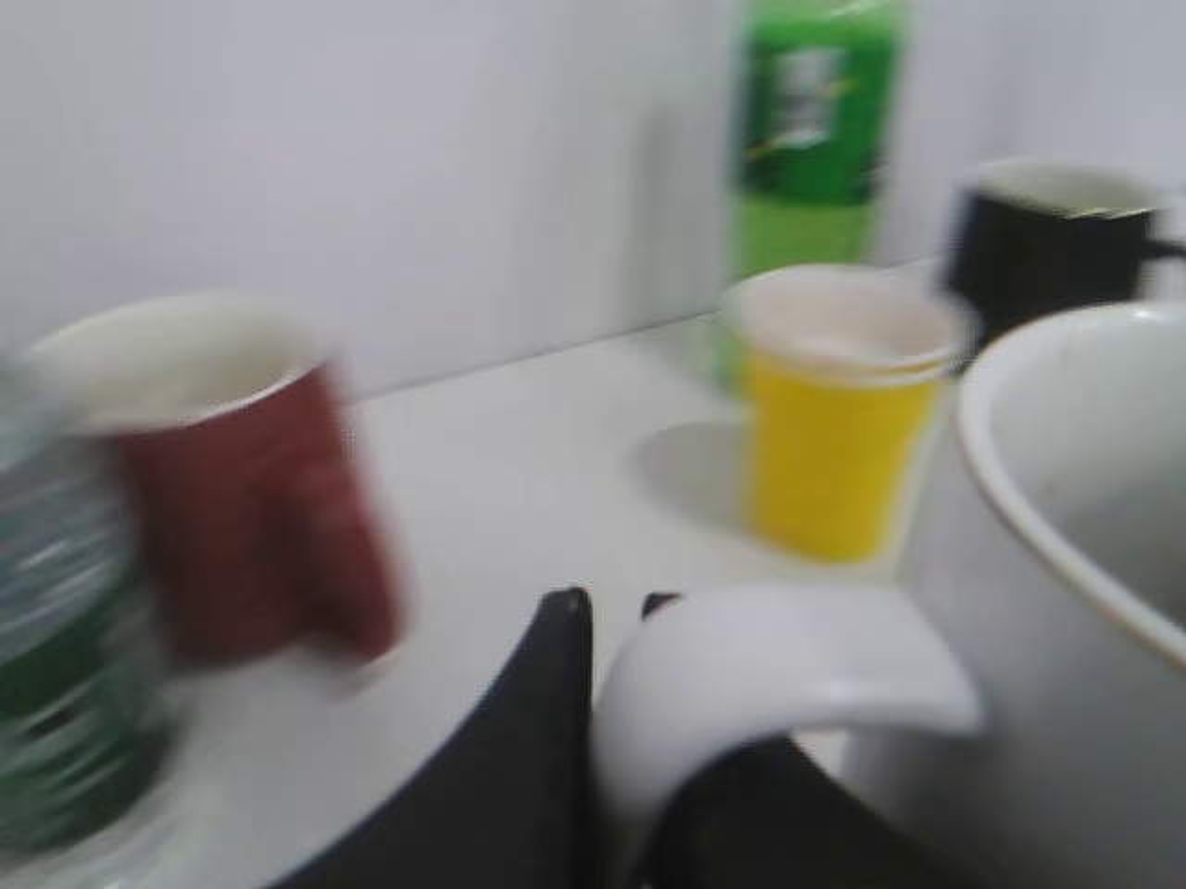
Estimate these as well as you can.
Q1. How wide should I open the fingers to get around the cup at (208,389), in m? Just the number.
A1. 0.057

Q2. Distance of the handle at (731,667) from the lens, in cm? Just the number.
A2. 7.6

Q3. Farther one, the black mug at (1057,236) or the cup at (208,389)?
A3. black mug

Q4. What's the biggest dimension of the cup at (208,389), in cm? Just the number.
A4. 11.3

